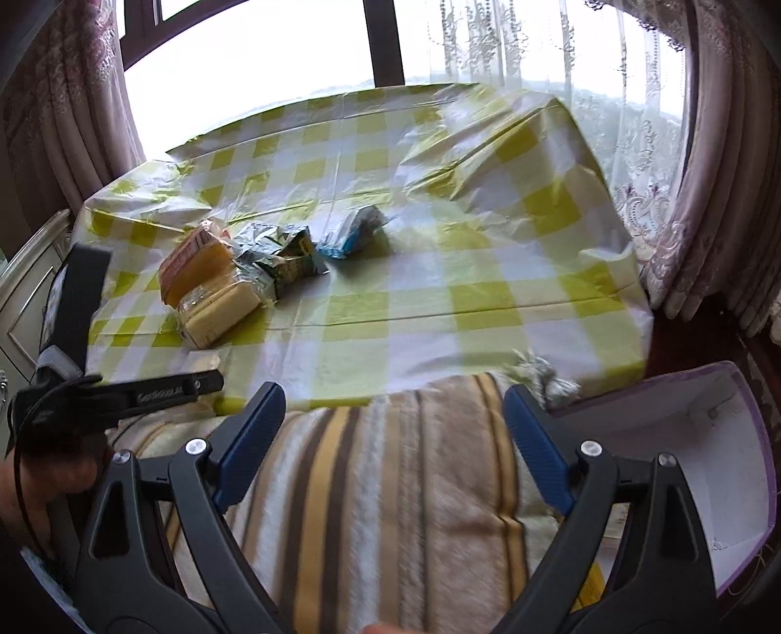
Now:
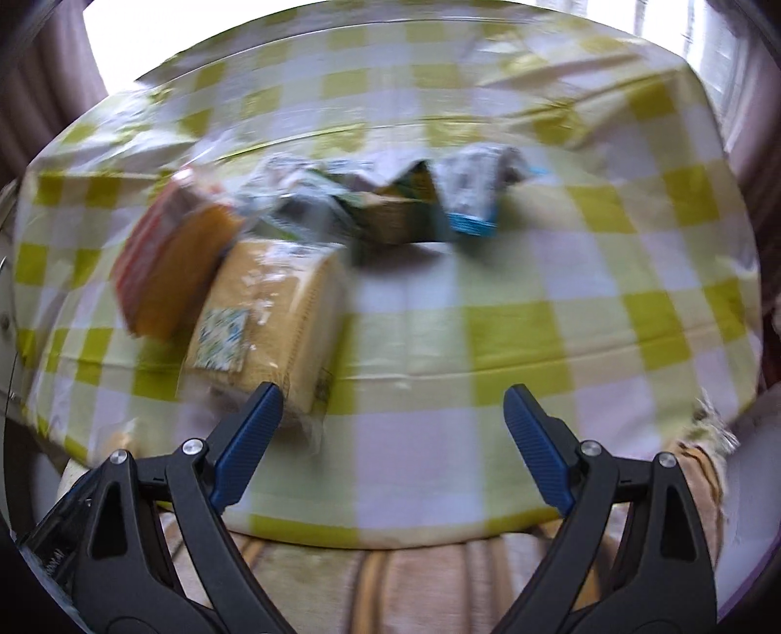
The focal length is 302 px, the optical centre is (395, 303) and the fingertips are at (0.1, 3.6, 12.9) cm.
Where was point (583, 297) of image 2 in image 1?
[413, 289]
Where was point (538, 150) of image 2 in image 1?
[426, 205]
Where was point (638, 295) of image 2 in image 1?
[466, 285]
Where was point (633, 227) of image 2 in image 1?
[489, 244]
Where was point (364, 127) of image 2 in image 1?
[314, 203]
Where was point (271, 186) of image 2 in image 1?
[250, 240]
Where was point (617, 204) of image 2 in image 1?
[479, 230]
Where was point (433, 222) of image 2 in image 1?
[316, 264]
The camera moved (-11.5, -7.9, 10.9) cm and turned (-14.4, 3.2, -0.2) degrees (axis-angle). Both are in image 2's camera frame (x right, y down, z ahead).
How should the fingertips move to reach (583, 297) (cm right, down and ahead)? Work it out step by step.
In image 1: (413, 289)
Lens distortion: too large to triangulate
Depth ≈ 16.1 cm
Right of the camera ≈ 11.6 cm
Down from the camera ≈ -0.4 cm
From the fingertips = (right, down, depth) − fingertips = (11.6, -0.4, 16.1) − (0.1, 3.6, 12.9) = (11.5, -4.0, 3.2) cm
Between the fingers? no
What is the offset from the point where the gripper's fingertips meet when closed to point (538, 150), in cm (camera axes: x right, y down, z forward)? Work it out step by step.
In image 1: (426, 205)
Lens distortion: too large to triangulate
Depth ≈ 23.6 cm
Right of the camera ≈ 13.5 cm
Down from the camera ≈ -14.6 cm
From the fingertips = (right, down, depth) − fingertips = (13.5, -14.6, 23.6) − (0.1, 3.6, 12.9) = (13.4, -18.2, 10.7) cm
Between the fingers? no
